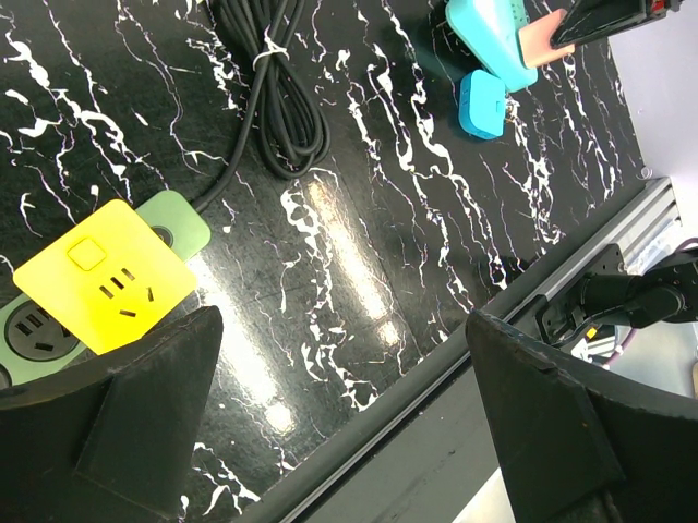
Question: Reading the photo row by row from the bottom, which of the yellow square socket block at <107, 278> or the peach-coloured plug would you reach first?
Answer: the yellow square socket block

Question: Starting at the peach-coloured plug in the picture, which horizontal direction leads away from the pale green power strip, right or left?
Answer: right

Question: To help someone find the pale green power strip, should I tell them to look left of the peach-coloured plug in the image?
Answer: yes

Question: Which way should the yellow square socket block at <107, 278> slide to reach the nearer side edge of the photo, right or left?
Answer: left

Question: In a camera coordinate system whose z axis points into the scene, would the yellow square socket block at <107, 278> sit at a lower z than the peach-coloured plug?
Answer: yes

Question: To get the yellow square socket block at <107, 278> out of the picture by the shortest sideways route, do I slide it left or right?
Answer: left

